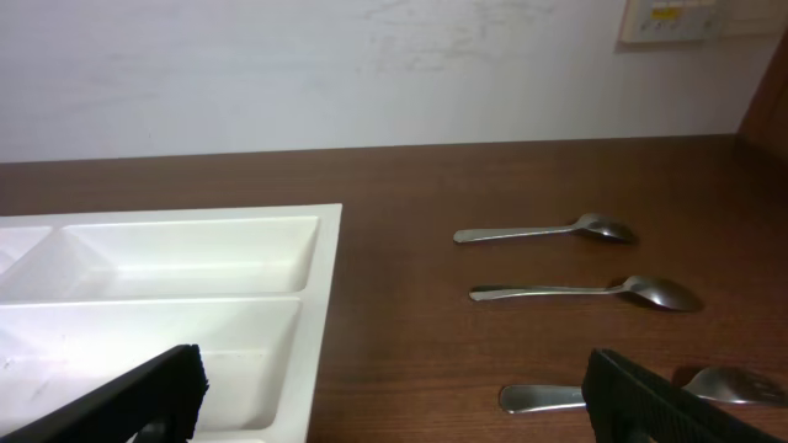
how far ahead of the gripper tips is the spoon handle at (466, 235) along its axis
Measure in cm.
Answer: 30 cm
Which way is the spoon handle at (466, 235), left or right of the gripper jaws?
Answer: Right
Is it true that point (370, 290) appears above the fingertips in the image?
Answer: Yes
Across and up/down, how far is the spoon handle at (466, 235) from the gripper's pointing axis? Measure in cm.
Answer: Right by 8 cm, down by 12 cm
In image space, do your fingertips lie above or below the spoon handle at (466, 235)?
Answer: Below
